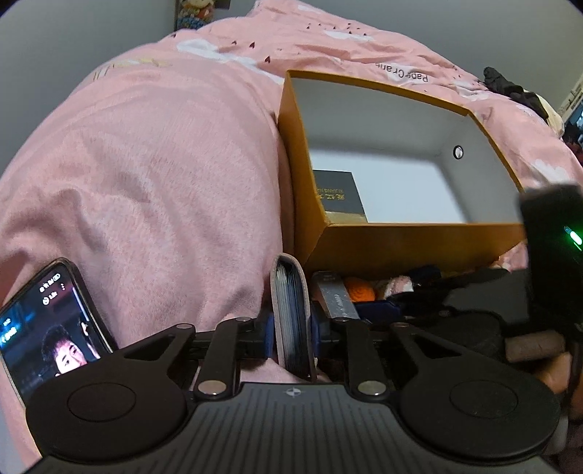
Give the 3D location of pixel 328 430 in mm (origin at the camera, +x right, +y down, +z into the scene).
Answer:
(7, 39, 46)

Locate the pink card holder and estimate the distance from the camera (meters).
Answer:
(291, 321), 0.124 meters

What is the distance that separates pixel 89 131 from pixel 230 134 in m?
0.088

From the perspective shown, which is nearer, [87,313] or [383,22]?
[87,313]

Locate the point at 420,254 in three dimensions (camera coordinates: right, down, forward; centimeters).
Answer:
(11.7, 1.2, 22.9)

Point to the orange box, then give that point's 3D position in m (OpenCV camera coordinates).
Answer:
[400,244], at (0.085, 0.002, 0.202)

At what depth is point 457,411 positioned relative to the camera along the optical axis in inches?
1.73

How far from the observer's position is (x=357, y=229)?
0.175 metres

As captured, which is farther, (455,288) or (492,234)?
(492,234)

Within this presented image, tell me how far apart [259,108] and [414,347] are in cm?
23.8

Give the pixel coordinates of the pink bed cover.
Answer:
(164, 164)

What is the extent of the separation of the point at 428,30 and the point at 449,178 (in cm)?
174.9

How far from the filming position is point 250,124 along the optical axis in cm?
18.5

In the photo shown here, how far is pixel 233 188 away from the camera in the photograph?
14.0 centimetres

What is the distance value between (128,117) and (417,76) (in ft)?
2.417

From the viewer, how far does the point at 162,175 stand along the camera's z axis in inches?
4.52

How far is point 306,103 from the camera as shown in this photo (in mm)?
303

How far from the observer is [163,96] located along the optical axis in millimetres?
149

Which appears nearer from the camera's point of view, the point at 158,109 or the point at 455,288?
the point at 158,109

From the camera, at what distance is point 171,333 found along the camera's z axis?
0.274 ft
